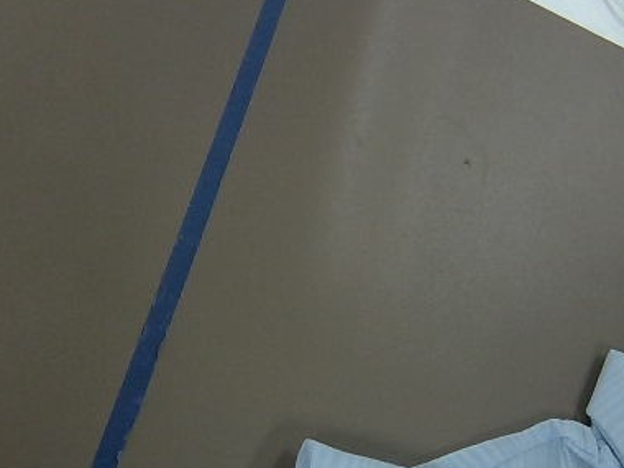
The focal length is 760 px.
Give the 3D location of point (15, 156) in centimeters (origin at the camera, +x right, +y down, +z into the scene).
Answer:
(-12.5, -3.2, 32.3)

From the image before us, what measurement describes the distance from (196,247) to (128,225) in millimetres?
30

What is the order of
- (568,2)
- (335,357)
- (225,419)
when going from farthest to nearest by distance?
1. (568,2)
2. (335,357)
3. (225,419)

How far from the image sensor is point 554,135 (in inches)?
16.69

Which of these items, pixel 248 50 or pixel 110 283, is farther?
pixel 248 50

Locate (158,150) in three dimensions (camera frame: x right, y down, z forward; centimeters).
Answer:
(-6.9, -3.7, 34.5)

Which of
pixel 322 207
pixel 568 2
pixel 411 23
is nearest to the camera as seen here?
pixel 322 207

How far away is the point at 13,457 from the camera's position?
28.5 centimetres

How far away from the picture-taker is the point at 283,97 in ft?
1.23

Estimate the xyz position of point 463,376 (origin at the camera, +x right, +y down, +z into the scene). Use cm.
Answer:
(7.2, 6.8, 35.9)

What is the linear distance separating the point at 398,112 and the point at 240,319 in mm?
139

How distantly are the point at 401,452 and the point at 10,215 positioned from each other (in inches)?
7.73

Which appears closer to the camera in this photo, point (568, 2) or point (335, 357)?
point (335, 357)

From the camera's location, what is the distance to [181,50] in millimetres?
366

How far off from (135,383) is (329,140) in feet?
0.49

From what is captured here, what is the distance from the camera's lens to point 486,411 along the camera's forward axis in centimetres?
35.7

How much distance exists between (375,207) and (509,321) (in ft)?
0.29

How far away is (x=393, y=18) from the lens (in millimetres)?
413

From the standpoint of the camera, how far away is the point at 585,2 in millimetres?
617

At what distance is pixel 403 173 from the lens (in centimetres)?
38.4

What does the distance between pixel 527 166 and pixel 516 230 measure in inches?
1.52

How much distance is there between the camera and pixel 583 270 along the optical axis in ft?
1.32

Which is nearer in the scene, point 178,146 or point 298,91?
point 178,146
